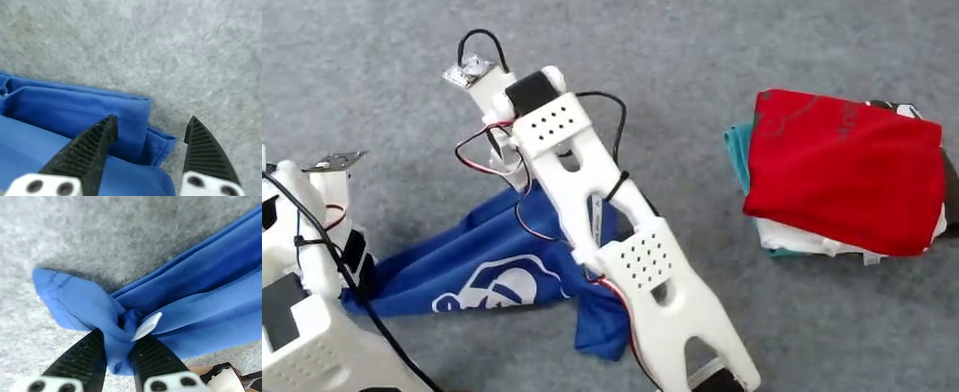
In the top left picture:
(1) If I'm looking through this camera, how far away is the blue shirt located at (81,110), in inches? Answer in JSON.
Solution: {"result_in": 5.6}
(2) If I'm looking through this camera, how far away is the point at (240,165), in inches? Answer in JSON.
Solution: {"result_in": 6.4}
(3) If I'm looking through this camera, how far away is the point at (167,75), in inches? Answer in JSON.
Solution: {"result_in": 5.1}
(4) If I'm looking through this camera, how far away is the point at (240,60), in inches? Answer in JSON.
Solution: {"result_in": 4.9}
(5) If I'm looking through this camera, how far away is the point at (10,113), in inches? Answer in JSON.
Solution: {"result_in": 5.5}
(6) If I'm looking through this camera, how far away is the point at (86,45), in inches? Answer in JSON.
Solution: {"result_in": 4.9}
